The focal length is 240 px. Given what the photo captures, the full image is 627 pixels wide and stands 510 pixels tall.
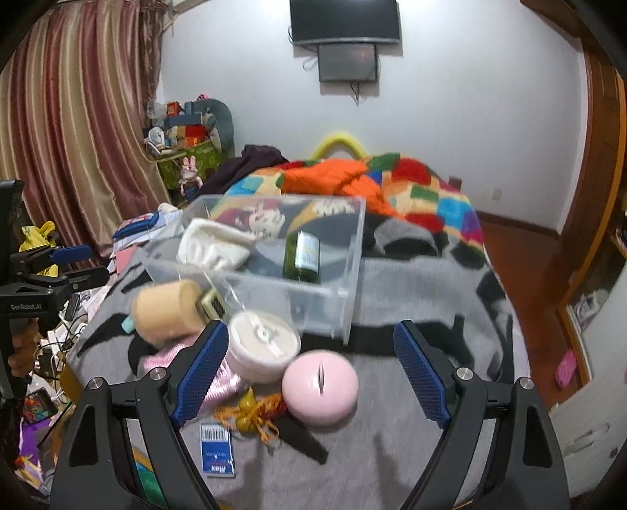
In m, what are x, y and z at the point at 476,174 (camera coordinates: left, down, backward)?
(-1.301, -0.665, -1.465)

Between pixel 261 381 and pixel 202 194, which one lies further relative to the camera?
pixel 202 194

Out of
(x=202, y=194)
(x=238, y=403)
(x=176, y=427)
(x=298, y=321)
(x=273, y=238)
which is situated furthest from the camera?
(x=202, y=194)

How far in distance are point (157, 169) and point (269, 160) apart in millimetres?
1233

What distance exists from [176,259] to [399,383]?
12.58 inches

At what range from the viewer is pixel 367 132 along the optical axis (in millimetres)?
1547

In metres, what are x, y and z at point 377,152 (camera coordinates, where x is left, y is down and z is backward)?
(-0.508, -0.798, -1.624)

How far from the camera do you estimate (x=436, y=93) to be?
1199mm

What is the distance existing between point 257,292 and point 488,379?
244mm

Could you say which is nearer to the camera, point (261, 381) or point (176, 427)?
point (176, 427)

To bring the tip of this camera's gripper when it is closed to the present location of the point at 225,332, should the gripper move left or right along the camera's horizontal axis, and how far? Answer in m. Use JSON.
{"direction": "left", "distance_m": 0.040}

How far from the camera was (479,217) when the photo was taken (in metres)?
1.651

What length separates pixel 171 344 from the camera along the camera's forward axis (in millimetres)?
209

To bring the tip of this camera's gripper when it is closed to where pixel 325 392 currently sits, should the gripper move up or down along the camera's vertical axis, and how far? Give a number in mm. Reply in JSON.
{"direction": "down", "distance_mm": 59}

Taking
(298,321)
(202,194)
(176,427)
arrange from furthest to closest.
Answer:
(202,194) → (298,321) → (176,427)

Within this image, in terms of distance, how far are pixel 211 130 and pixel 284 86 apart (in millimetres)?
673

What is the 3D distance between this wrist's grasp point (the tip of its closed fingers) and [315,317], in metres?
0.092

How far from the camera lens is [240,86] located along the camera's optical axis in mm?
1502

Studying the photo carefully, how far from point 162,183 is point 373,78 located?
178.2cm

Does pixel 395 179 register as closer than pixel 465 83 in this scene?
Yes

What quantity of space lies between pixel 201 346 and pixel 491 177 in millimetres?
2114

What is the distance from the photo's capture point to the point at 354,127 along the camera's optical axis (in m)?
1.549

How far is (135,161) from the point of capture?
1.415m

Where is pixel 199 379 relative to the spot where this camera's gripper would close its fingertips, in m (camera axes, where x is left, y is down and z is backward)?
(0.041, 0.007, 0.056)

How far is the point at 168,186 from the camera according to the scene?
171.6 cm

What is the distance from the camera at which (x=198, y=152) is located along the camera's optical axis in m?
1.535

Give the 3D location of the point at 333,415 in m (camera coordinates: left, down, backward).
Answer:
(-0.018, 0.115, -0.153)
